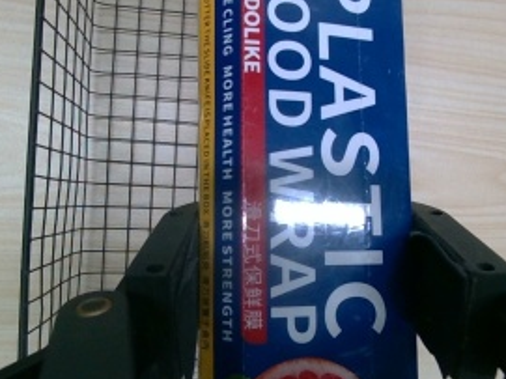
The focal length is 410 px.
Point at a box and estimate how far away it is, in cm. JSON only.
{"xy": [309, 368], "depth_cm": 8.1}
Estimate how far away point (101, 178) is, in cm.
23.8
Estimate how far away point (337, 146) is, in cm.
8.9
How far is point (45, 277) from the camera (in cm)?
23.4
